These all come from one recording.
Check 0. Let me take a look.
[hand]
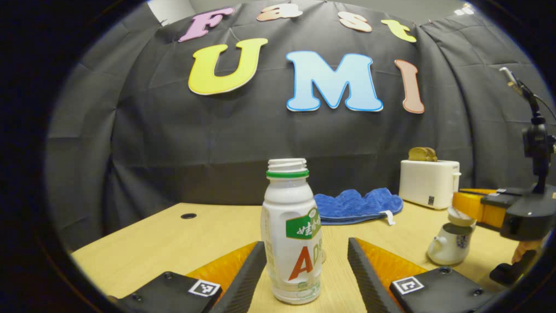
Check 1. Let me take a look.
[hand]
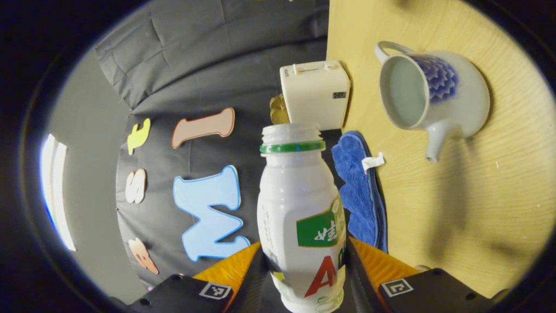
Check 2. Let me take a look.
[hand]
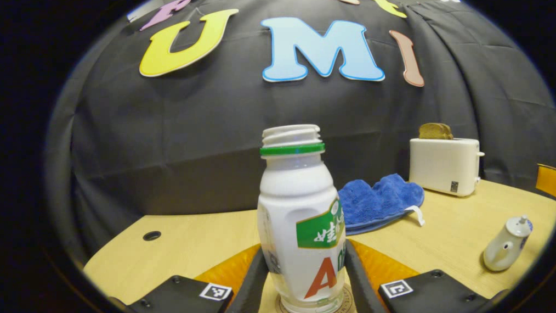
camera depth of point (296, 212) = 82 millimetres
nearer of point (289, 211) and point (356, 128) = Point (289, 211)
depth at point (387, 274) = 62 millimetres
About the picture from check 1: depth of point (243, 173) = 565 millimetres
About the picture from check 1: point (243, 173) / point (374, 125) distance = 423 millimetres
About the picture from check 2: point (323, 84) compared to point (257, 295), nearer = Point (257, 295)
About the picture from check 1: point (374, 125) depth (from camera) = 306 millimetres
